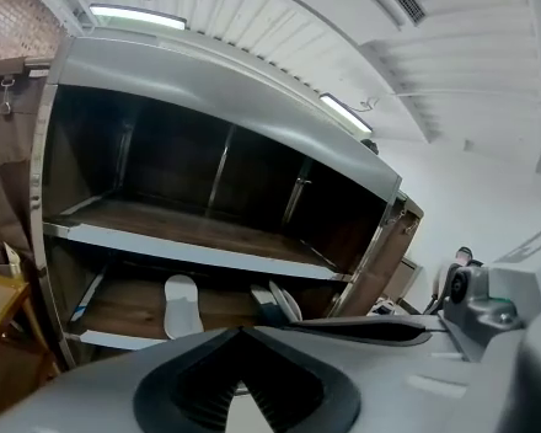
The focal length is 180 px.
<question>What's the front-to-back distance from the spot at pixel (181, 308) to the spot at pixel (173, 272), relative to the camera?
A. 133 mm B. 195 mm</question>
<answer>B</answer>
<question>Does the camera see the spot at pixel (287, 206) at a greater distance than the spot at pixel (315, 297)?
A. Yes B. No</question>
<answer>A</answer>
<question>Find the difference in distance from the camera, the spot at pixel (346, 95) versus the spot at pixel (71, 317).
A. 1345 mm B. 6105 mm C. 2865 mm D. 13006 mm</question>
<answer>C</answer>
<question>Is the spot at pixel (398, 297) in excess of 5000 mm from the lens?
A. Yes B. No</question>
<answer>B</answer>
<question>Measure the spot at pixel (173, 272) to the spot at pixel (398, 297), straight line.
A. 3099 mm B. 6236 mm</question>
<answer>A</answer>
